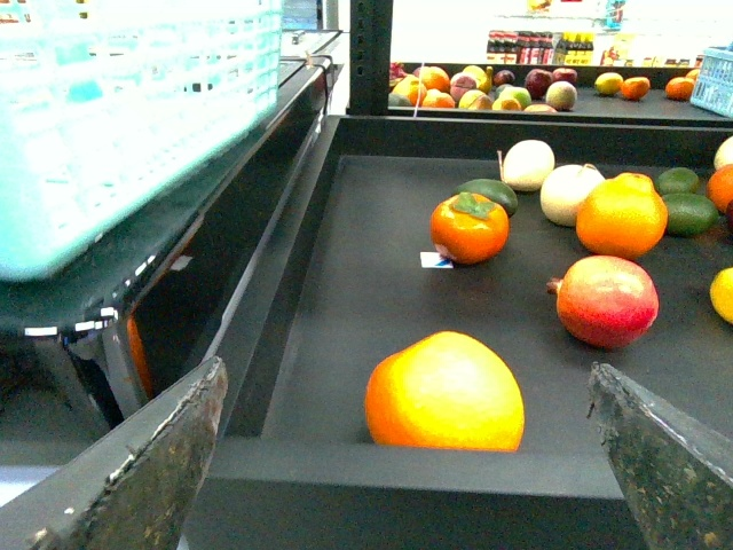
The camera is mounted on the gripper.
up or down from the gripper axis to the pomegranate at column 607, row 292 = down
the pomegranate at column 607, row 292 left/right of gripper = right
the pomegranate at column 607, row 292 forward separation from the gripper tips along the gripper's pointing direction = 10 inches
